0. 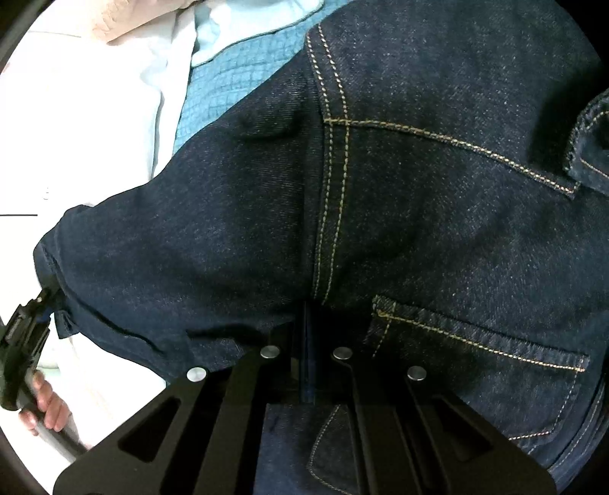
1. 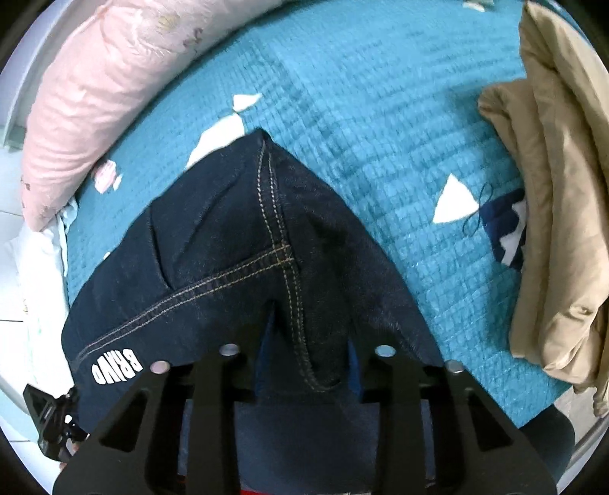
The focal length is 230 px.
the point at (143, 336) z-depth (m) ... 0.17
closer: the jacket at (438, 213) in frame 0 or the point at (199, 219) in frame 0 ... jacket at (438, 213) in frame 0
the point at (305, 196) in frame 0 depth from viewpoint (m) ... 0.10
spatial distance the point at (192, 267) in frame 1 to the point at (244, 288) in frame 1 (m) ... 0.04
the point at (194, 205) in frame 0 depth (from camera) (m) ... 0.12
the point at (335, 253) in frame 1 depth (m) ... 0.13
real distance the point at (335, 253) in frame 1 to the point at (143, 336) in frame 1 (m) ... 0.18
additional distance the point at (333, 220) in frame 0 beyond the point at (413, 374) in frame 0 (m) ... 0.03
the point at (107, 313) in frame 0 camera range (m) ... 0.15
